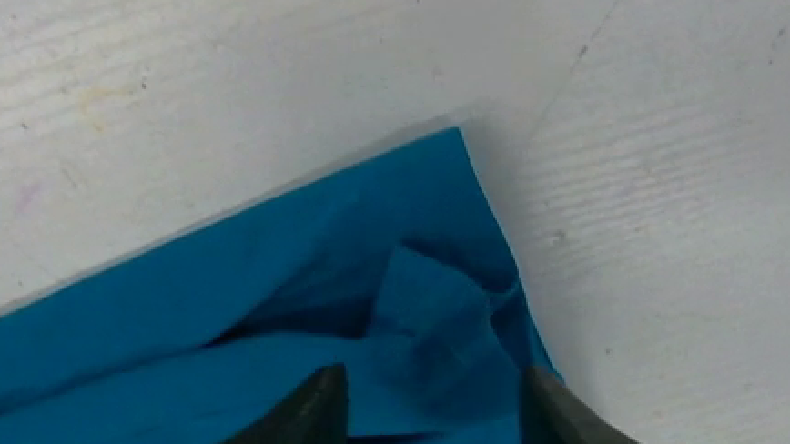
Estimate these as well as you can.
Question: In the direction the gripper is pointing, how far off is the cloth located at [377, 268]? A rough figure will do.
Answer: Around 5cm.

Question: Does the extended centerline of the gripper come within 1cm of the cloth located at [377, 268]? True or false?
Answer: False.

